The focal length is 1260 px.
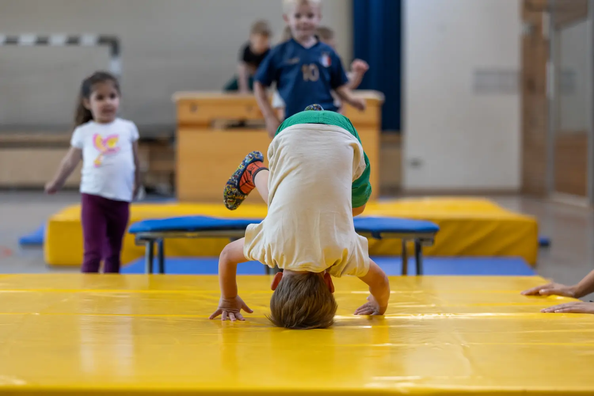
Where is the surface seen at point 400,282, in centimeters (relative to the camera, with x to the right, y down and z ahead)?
(39, 32, 473)

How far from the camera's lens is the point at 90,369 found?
2672mm

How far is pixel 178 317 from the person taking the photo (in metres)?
3.67

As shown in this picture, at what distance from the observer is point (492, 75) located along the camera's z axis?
17.9 metres

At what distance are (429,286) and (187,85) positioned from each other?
1410 cm

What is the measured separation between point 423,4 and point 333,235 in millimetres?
14931

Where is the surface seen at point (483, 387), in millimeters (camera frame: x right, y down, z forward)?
(369, 375, 2498)

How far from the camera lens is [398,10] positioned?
1800 centimetres

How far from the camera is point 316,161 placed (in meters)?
3.34

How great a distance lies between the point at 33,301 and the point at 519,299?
5.23 feet

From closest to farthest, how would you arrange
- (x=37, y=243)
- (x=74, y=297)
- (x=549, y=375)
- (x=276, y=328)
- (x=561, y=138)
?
(x=549, y=375) < (x=276, y=328) < (x=74, y=297) < (x=37, y=243) < (x=561, y=138)

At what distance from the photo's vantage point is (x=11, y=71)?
60.0 ft

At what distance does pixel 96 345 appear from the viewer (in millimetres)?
3027

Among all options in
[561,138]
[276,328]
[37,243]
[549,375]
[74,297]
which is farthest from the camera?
[561,138]

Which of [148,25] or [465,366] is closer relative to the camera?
[465,366]

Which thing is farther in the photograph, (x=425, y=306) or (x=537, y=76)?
(x=537, y=76)

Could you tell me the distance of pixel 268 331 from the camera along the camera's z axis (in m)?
3.33

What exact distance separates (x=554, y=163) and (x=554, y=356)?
13.9m

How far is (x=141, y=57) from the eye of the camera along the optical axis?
18.5m

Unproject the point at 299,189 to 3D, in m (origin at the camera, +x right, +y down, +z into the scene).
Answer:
(0.01, -0.02, 3.25)

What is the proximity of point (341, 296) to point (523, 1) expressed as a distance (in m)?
13.8

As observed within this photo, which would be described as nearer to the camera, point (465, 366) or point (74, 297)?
point (465, 366)

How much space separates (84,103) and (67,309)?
2.50 m
